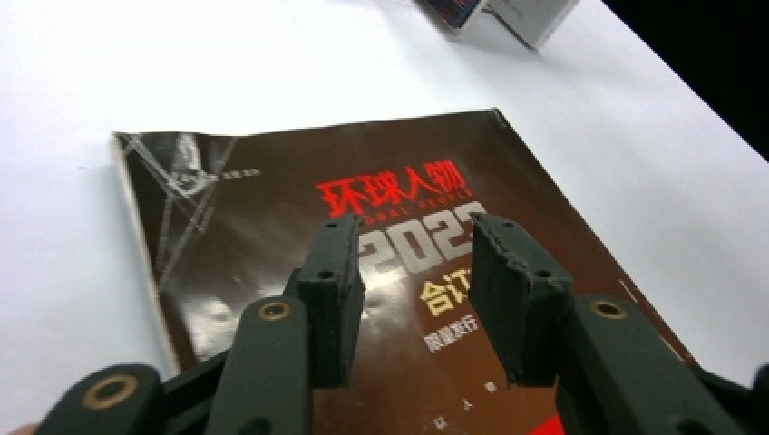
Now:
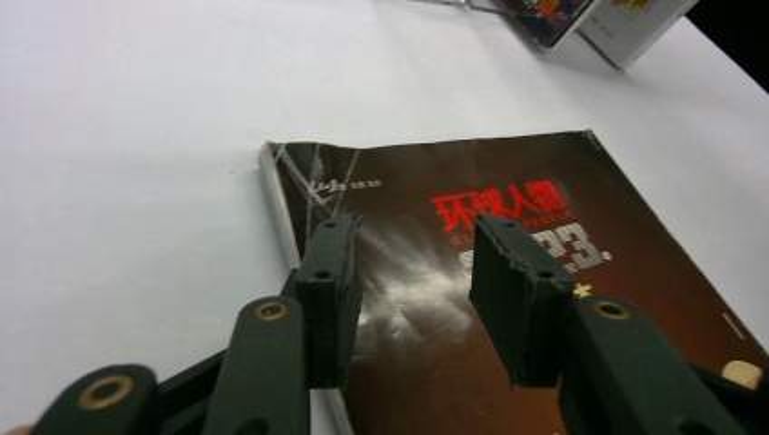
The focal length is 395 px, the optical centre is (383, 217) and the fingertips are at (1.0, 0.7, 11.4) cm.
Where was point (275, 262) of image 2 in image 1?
[127, 262]
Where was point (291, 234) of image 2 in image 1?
[138, 231]
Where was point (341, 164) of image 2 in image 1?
[212, 153]
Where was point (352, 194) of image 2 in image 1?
[225, 185]
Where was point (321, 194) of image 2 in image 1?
[185, 187]
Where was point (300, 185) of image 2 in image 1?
[158, 178]
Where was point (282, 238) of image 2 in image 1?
[130, 235]
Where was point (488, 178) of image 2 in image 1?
[383, 161]
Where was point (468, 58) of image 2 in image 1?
[372, 40]
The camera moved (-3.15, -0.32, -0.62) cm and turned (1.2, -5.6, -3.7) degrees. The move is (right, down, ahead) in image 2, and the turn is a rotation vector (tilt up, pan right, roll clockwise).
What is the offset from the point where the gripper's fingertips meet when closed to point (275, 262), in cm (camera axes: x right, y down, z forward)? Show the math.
Match in image 1: (127, 262)
Lens distortion: small
Without the rotation = (127, 262) rotated by (-1.2, 5.6, 3.7) degrees = (176, 253)
Parallax in x = 176 - 275 = -99 px
Pixels from centre = 176 - 383 = -207 px
Depth = (focal length * move right - pixels from centre * move ahead) / parallax = (395 * (-3.15) - (-207) * (-0.62)) / (-99) = (-1244.25 - 128.34) / (-99) = -1372.59 / (-99) = 13.9 cm
Right of the camera = (x - centre x) * depth / focal length = (275 - 383) * 13.9 / 395 = -3.8 cm
Down from the camera = (y - centre y) * depth / focal length = (262 - 217) * 13.9 / 395 = 1.6 cm
Offset = (right, down, depth) - fingertips = (-3.8, 1.6, 13.9) - (1.0, 0.7, 11.4) = (-4.8, 0.9, 2.5) cm
If I closed now, would that point be between the fingertips? no
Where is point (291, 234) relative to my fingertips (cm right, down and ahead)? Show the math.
Match in image 1: (138, 231)
Lens distortion: small
Without the rotation = (138, 231) rotated by (-1.2, 5.6, 3.7) degrees = (188, 225)
Parallax in x = 188 - 291 = -103 px
Pixels from centre = 188 - 383 = -195 px
Depth = (focal length * move right - pixels from centre * move ahead) / parallax = (395 * (-3.15) - (-195) * (-0.62)) / (-103) = (-1244.25 - 120.9) / (-103) = -1365.15 / (-103) = 13.3 cm
Right of the camera = (x - centre x) * depth / focal length = (291 - 383) * 13.3 / 395 = -3.1 cm
Down from the camera = (y - centre y) * depth / focal length = (234 - 217) * 13.3 / 395 = 0.6 cm
Offset = (right, down, depth) - fingertips = (-3.1, 0.6, 13.3) - (1.0, 0.7, 11.4) = (-4.1, -0.1, 1.9) cm
If I closed now, would that point be between the fingertips? no
